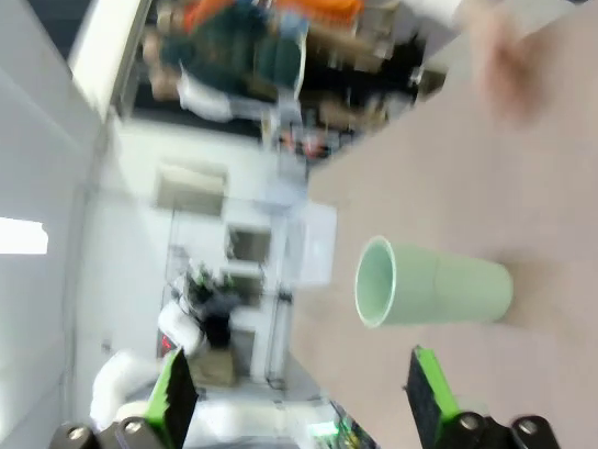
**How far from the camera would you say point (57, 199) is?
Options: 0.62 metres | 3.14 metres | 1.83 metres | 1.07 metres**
3.14 metres

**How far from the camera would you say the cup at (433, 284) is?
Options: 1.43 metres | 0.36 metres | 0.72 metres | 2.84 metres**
0.36 metres

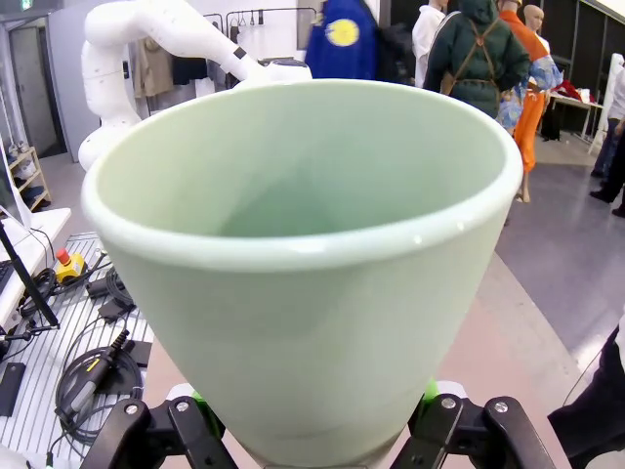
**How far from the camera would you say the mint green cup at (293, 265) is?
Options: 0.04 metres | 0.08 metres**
0.04 metres

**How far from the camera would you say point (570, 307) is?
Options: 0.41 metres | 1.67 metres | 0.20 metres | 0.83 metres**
1.67 metres

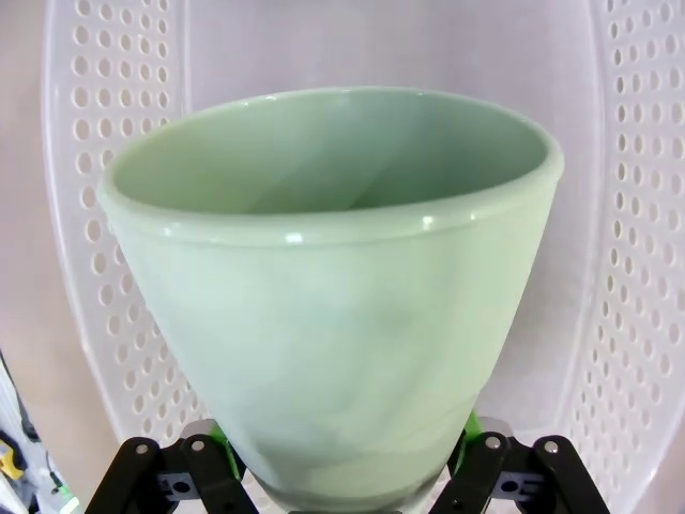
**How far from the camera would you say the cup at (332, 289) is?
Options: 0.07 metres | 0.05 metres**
0.05 metres

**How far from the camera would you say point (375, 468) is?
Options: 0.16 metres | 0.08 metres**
0.08 metres

